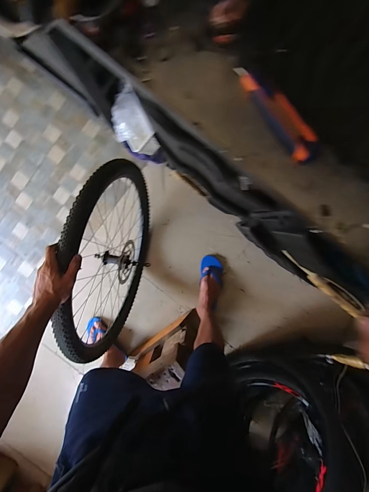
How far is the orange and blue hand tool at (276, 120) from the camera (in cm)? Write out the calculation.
Opposite edges: (240, 66), (313, 158)
True size parallel to the image plane: about 15.0 cm
Size in the image = sqrt((313 - 240)^2 + (158 - 66)^2) = 117 px
Focal length: about 260 px
Depth = focal length * true size / size in the image = 260 * 15.0 / 117 = 33.3 cm
